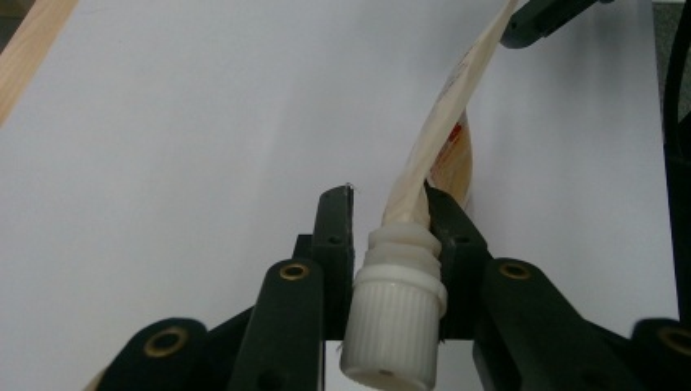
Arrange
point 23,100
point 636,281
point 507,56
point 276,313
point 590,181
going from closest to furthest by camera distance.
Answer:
point 276,313, point 636,281, point 590,181, point 507,56, point 23,100

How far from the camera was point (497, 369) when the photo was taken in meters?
0.07

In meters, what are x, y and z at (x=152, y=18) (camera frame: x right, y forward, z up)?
(-0.180, 0.327, 0.165)

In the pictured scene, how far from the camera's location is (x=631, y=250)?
195 millimetres

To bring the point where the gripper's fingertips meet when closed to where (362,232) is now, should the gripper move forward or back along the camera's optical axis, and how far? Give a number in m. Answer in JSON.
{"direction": "forward", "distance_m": 0.110}

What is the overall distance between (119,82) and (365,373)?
13.21 inches

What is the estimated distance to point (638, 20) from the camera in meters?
0.24

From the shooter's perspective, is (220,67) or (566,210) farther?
(220,67)

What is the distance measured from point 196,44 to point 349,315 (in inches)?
12.03

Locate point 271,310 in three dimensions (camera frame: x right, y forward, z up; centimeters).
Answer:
(-1.3, 6.4, -2.1)

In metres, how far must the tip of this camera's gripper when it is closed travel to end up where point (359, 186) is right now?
0.12

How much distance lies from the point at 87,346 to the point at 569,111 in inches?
13.71

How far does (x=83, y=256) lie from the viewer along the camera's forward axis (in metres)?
0.25

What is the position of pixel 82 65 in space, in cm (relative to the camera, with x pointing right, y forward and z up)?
(-24.1, 32.0, 11.9)

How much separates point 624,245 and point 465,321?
171mm

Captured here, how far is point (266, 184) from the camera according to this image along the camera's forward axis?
0.25m

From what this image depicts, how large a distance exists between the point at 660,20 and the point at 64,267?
0.45 metres

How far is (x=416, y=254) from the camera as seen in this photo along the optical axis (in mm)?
83

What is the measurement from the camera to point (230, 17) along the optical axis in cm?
31.1

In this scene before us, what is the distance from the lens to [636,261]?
0.631 feet

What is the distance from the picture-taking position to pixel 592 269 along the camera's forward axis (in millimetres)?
195

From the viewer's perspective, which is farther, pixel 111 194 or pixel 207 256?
pixel 111 194

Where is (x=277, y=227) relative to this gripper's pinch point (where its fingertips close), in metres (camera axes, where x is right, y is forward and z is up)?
(-0.054, 0.120, -0.013)

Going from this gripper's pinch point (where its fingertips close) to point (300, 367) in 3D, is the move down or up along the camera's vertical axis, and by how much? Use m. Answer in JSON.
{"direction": "down", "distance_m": 0.018}

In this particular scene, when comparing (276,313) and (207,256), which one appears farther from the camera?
(207,256)

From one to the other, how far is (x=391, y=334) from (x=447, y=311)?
0.02m

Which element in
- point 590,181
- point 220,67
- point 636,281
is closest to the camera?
point 636,281
